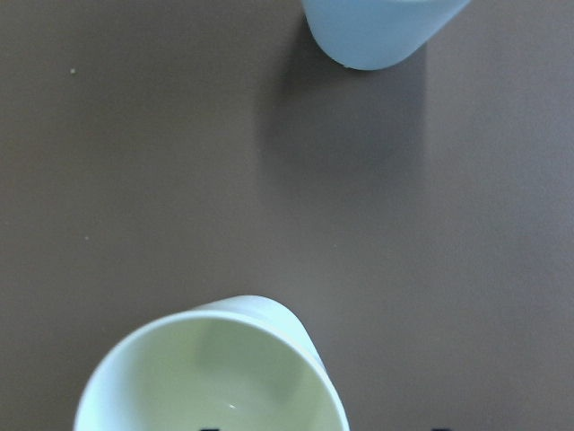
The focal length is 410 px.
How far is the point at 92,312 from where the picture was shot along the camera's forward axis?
19.9 cm

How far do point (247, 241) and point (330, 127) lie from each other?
0.219ft

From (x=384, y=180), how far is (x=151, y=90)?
0.120 m

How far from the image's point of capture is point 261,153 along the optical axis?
0.197 meters

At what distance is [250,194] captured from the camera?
19.7 cm

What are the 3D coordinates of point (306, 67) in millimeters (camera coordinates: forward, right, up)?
(197, 9, 69)

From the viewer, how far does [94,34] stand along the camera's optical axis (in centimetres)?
20.2

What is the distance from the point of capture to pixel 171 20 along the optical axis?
0.200 meters

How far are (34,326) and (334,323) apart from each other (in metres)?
0.145

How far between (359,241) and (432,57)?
0.304 ft

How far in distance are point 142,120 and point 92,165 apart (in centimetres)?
3.2

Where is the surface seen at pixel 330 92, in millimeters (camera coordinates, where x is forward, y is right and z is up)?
(196, 20, 58)

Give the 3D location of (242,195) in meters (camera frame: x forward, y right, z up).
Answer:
(0.197, -0.022, 0.009)

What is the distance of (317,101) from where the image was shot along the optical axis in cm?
19.6

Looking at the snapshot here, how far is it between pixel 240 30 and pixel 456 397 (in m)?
0.200

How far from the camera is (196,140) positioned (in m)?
0.199

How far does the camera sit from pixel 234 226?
0.197 metres

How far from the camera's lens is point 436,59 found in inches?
7.65
